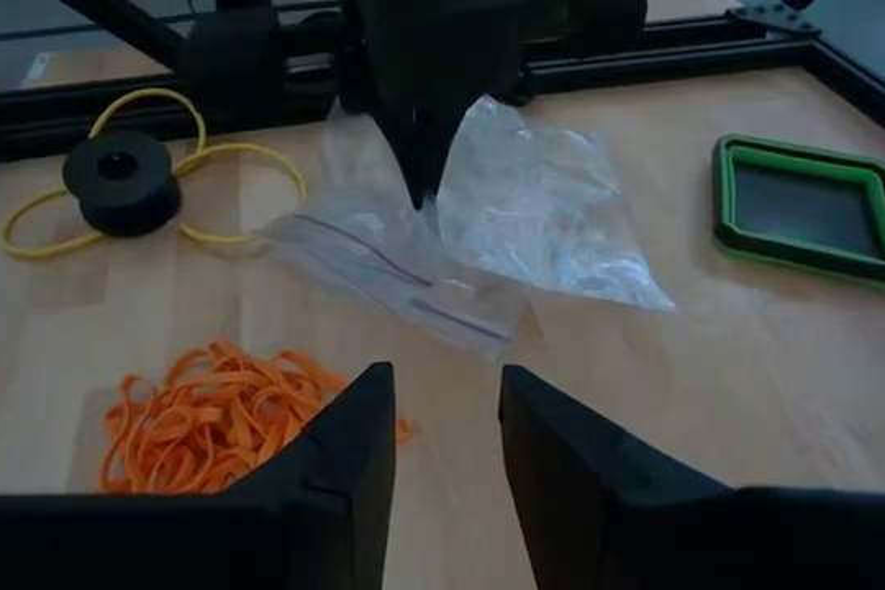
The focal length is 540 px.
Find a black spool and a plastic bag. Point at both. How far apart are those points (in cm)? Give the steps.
Black spool: at (118, 179), depth ~ 35.0 cm
Plastic bag: at (530, 210), depth ~ 36.5 cm
Offset in the image plane ~ 27.5 cm
Depth offset = 36.5 - 35.0 = 1.5 cm
Total distance = sqrt(offset in the image plane**2 + depth offset**2) = sqrt(27.5**2 + 1.5**2) = 27.5 cm
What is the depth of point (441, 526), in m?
0.241
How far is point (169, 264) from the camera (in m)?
0.347
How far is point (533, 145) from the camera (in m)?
0.410
